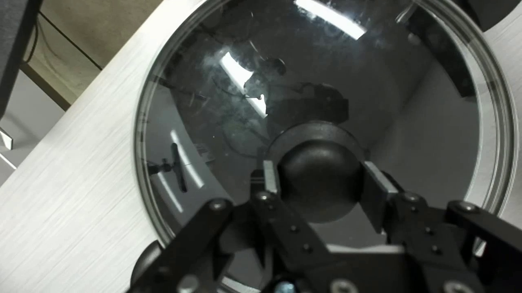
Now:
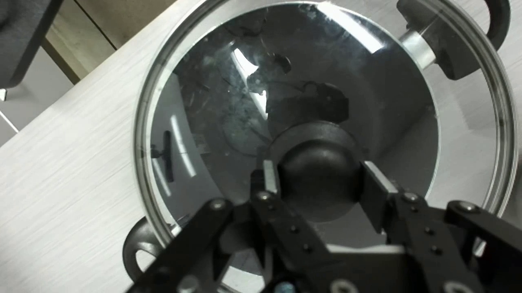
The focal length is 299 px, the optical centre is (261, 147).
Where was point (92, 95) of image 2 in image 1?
[83, 121]
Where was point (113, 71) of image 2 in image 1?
[102, 93]
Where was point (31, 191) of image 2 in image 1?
[34, 234]
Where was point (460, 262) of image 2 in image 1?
on the gripper
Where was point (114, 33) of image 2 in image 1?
hidden
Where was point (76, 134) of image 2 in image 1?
[71, 166]
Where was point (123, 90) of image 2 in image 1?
[115, 112]
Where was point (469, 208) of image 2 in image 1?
on the gripper
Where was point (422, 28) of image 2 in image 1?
out of view
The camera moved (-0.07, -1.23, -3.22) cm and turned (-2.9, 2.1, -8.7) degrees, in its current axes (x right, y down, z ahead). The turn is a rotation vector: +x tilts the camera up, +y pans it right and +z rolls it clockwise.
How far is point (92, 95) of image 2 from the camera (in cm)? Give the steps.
In image 1: (83, 121)
Lens distortion: small
Corrected for the turn = (83, 121) rotated by (2.9, -2.1, 8.7) degrees = (74, 77)
Parallax in x = 74 - 92 = -18 px
Pixels from centre = 74 - 261 = -187 px
Depth = (focal length × move right - pixels from centre × move ahead) / parallax = (299 × (-0.07) - (-187) × (-3.22)) / (-18) = (-20.93 - 602.14) / (-18) = -623.07 / (-18) = 34.6 cm
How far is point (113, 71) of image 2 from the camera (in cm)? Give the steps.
In image 1: (102, 93)
Lens distortion: small
Corrected for the turn = (102, 93) rotated by (2.9, -2.1, 8.7) degrees = (97, 51)
Parallax in y = 51 - 71 = -20 px
Pixels from centre = 51 - 147 = -96 px
Depth = (focal length × move down - pixels from centre × move ahead) / parallax = (299 × (-1.23) - (-96) × (-3.22)) / (-20) = (-367.77 - 309.12) / (-20) = -676.89 / (-20) = 33.8 cm
